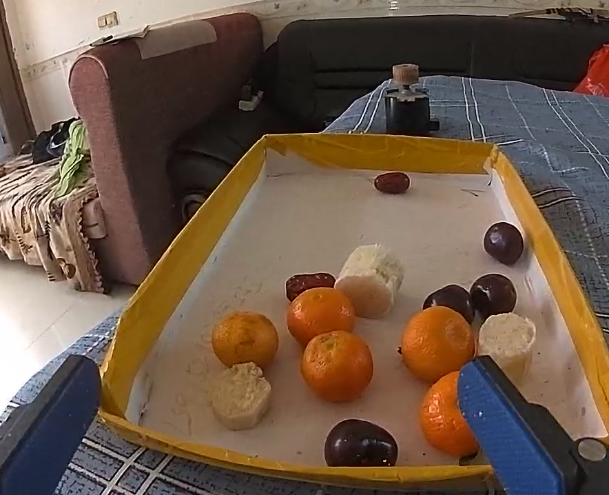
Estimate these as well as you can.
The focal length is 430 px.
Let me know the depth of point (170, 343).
0.23 metres.
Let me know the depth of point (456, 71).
1.43 metres.
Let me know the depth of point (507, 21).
1.33 metres.
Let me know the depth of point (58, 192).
1.54 metres.
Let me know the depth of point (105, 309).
1.52 metres.
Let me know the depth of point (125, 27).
2.08 metres.
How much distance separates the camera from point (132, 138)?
1.24 metres.
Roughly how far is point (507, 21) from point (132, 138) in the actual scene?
1.44 metres.
